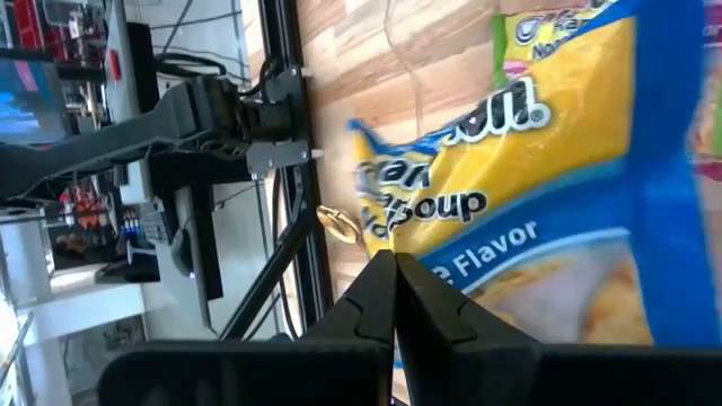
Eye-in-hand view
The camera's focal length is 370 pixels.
Question: Range to the spot at pixel x=115, y=155?
[A] 0.43 meters
[B] 0.29 meters
Answer: [A] 0.43 meters

Question: What's the distance to the spot at pixel x=351, y=88 from the camera position?
[A] 0.07 meters
[B] 0.13 meters
[C] 0.24 meters
[D] 0.42 meters
Answer: [D] 0.42 meters

Question: Can you tell me which is farther away, the spot at pixel x=463, y=69 or the spot at pixel x=81, y=232?
[A] the spot at pixel x=463, y=69
[B] the spot at pixel x=81, y=232
Answer: [B] the spot at pixel x=81, y=232

Question: how far away is the spot at pixel x=115, y=155 from the spot at pixel x=463, y=69
[A] 2.09 meters
[B] 1.20 meters
[C] 0.69 meters
[D] 0.39 meters
Answer: [D] 0.39 meters

Question: So how far away from us is the spot at pixel x=86, y=354 in this picture?
[A] 4.40 meters
[B] 13.32 meters
[C] 6.36 meters
[D] 9.20 meters
Answer: [A] 4.40 meters

